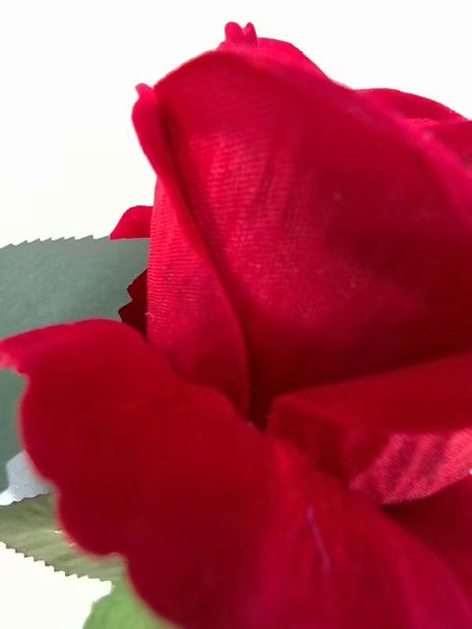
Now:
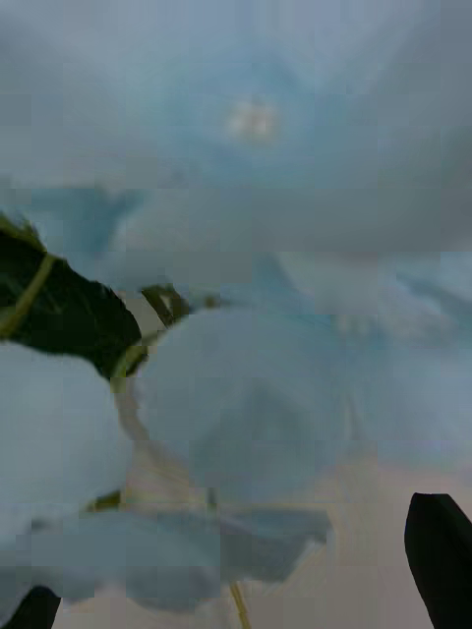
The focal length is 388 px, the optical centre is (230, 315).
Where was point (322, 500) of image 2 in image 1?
out of view
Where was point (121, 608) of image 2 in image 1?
out of view
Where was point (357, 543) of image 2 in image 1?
out of view
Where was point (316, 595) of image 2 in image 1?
out of view
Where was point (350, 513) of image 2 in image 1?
out of view
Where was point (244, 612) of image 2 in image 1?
out of view
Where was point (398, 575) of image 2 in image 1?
out of view
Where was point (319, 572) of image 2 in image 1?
out of view
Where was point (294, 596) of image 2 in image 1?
out of view
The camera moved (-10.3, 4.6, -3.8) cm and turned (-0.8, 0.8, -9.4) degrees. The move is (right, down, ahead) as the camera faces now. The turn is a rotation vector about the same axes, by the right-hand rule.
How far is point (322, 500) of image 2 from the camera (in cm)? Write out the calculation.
Match in image 1: out of view, so can't triangulate
Estimated depth ≈ 15.5 cm
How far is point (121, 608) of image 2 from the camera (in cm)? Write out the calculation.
Match in image 1: out of view, so can't triangulate
Estimated depth ≈ 16.7 cm
